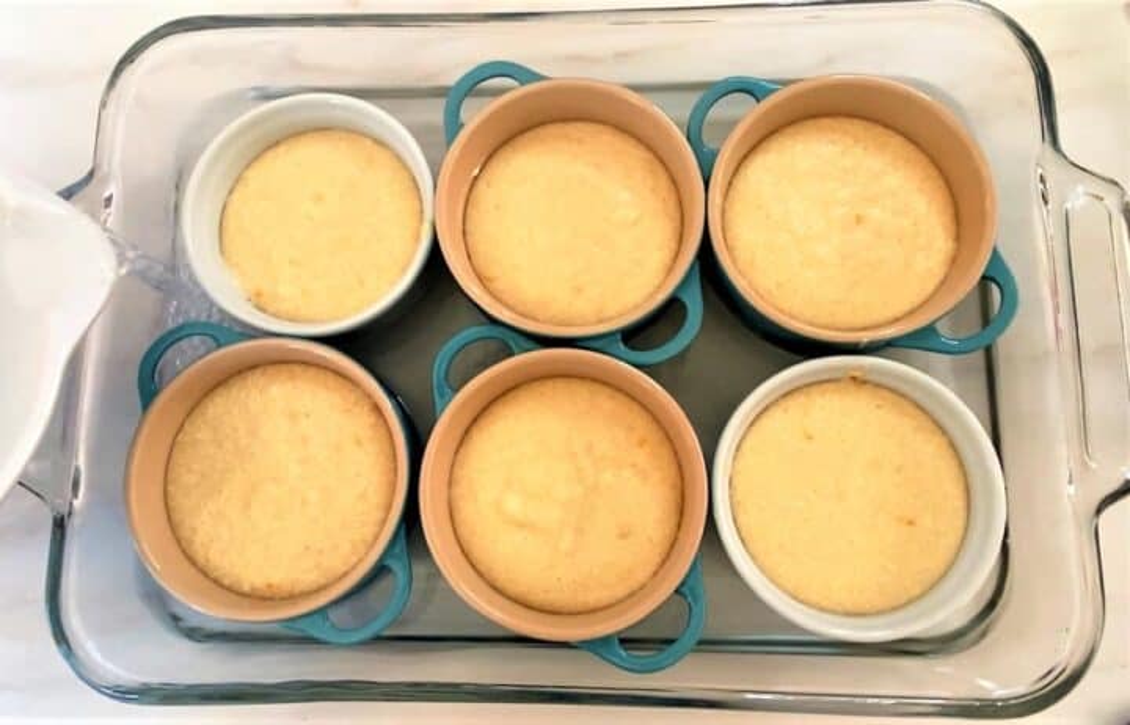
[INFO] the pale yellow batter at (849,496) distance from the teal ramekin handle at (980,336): 3 in.
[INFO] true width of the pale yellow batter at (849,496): 3 in.
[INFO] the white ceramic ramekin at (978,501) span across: 4 in.
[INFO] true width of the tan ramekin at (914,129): 4 in.
